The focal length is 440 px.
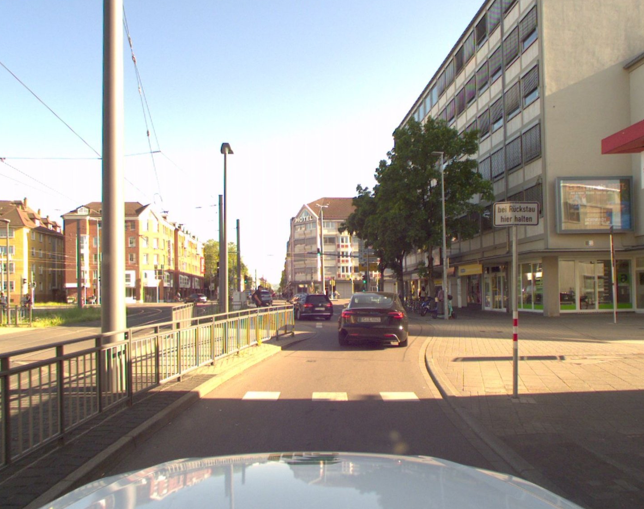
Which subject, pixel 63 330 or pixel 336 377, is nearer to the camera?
pixel 336 377

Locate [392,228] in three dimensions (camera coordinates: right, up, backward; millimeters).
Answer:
(3839, 1369, -25075)

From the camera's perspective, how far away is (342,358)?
9.58 metres

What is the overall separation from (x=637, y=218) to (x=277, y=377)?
22.9 meters

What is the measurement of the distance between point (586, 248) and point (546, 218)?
279 cm

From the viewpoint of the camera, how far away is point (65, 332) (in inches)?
628

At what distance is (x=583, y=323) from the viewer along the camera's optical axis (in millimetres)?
19061

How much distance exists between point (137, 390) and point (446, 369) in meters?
5.47

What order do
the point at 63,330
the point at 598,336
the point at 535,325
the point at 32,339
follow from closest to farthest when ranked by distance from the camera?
the point at 32,339 → the point at 598,336 → the point at 63,330 → the point at 535,325

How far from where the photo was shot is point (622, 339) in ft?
43.8

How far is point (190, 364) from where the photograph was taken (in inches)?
311

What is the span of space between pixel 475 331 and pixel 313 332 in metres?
5.71

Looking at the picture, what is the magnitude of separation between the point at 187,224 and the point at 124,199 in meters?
20.3

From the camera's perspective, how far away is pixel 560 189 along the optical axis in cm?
2252

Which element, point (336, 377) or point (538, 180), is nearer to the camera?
point (336, 377)

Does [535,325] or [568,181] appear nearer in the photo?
[535,325]

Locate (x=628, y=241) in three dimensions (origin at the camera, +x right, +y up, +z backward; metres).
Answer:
(15.38, 0.56, -23.12)

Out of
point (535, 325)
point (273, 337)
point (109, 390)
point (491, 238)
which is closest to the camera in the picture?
point (109, 390)

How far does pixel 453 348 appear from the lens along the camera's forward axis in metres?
11.1

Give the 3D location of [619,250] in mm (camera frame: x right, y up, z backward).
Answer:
(13690, 114, -21222)

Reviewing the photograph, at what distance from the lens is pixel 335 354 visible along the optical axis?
10.2 metres

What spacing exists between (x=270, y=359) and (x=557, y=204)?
62.5 feet

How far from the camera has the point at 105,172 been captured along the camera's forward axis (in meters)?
6.27
